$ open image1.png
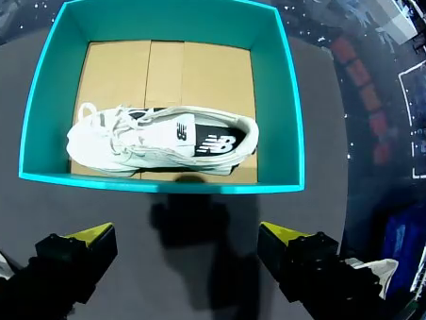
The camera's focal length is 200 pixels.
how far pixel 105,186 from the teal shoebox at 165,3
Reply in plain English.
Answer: Between pixel 105,186 and the teal shoebox at 165,3, the distance is 0.295 meters.
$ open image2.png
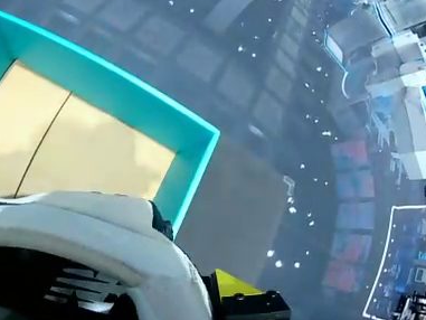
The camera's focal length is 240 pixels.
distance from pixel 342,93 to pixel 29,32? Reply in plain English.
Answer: Pixel 342,93 and pixel 29,32 sit about 0.890 meters from each other.
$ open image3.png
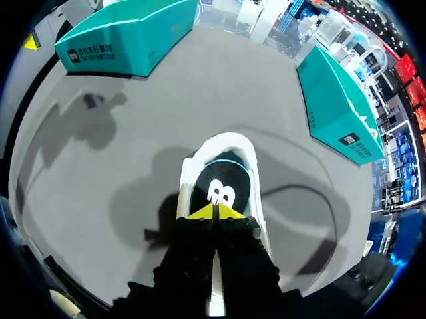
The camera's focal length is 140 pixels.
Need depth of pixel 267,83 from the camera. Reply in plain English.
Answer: Along the camera's viewing axis, pixel 267,83 is 0.320 meters out.
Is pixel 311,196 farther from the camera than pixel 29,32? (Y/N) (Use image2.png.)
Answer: Y.
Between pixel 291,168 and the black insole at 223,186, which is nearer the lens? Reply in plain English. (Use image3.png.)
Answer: Comparing the black insole at 223,186 and pixel 291,168, the smaller distance from the camera belongs to the black insole at 223,186.
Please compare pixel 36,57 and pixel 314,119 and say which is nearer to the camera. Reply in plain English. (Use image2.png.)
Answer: Between pixel 36,57 and pixel 314,119, the one more in the foreground is pixel 36,57.
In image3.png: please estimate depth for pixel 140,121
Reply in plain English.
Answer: From where the picture was taken, pixel 140,121 is about 0.220 meters away.
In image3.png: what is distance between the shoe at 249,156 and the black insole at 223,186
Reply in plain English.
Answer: A string stretched from the shoe at 249,156 to the black insole at 223,186 would measure 0.040 meters.
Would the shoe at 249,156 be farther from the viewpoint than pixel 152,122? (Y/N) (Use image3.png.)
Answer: N.
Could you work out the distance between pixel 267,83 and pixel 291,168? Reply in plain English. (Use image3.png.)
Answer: Pixel 267,83 and pixel 291,168 sit about 0.222 meters from each other.
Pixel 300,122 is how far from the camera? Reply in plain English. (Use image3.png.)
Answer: The estimated depth of pixel 300,122 from the camera is 0.304 meters.
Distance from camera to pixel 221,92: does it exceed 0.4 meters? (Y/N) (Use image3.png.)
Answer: N.
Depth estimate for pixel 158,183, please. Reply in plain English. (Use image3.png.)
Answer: The distance between the lens and pixel 158,183 is 0.199 meters.
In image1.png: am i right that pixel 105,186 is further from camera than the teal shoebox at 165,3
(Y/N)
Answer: N.
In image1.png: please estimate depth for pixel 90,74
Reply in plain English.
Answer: Pixel 90,74 has a depth from the camera of 0.316 meters.
